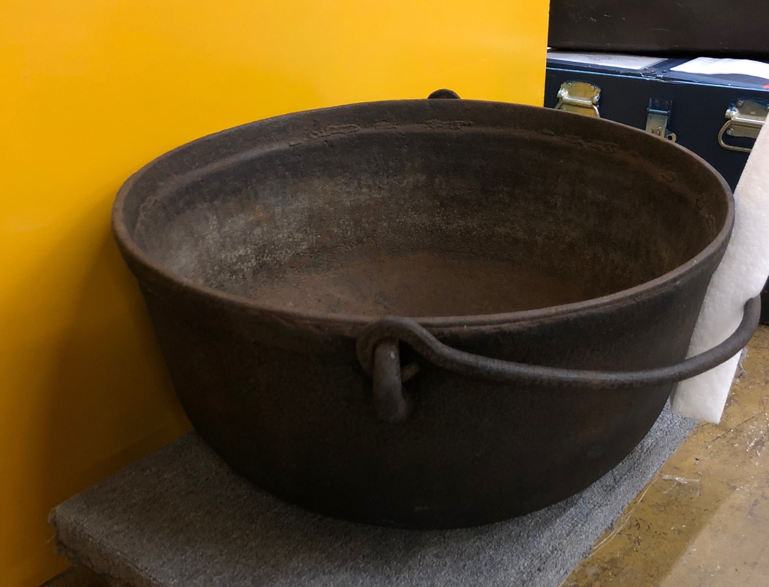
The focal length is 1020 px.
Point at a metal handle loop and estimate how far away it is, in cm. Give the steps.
Position in the image: (533, 372)
Edge pixels: (358, 360), (752, 335)
Apparent span = √((752 - 358)² + (360 - 335)²) = 395 px
Actual span ≈ 30.3 cm
Distance = focal length · actual span / apparent span = 1020 · 30.3 / 395 = 78.2 cm
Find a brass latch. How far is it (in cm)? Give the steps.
Position in the image: (579, 98)
Edge pixels: (558, 94), (597, 102)
Apparent span = √((597 - 558)² + (102 - 94)²) = 40 px
Actual span ≈ 6.5 cm
Distance = focal length · actual span / apparent span = 1020 · 6.5 / 40 = 165.8 cm
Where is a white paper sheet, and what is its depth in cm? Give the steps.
Position in the image: (607, 60)
Edge pixels: (547, 55), (661, 61)
Apparent span = √((661 - 547)² + (61 - 55)²) = 114 px
Actual span ≈ 19.1 cm
Distance = focal length · actual span / apparent span = 1020 · 19.1 / 114 = 170.9 cm
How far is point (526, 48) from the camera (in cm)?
148.3
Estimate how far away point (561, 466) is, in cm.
87.7
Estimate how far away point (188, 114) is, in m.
1.09
